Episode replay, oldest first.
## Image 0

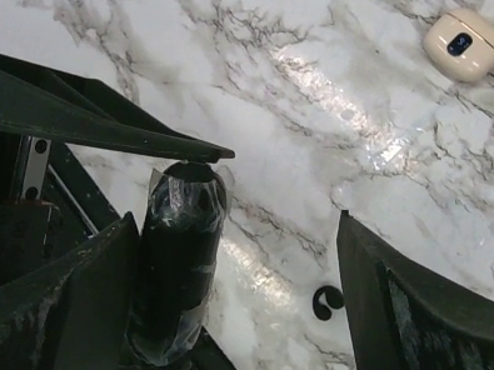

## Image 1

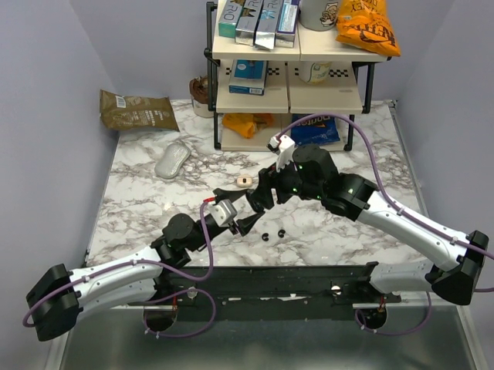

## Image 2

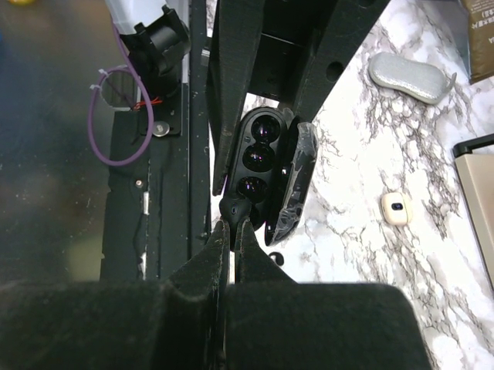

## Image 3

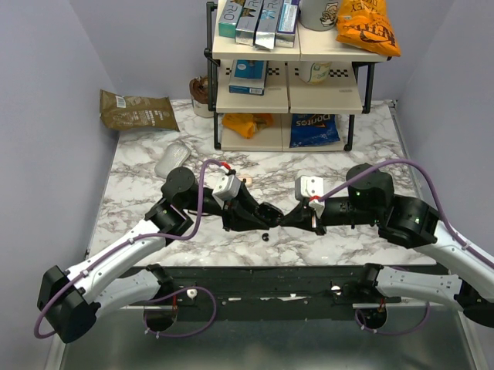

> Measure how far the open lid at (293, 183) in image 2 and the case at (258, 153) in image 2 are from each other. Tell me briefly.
0.025m
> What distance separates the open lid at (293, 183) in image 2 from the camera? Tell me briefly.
Somewhere near 0.144m.
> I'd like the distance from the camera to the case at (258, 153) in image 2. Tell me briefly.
That's 0.156m.
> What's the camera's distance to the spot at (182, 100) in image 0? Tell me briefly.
Somewhere near 0.439m.
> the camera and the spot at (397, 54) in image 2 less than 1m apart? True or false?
True
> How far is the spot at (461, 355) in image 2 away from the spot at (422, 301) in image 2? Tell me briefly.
0.086m
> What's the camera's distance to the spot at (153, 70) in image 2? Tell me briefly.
I'd say 0.438m.
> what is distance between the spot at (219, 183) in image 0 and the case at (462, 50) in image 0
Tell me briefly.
I'd say 0.271m.
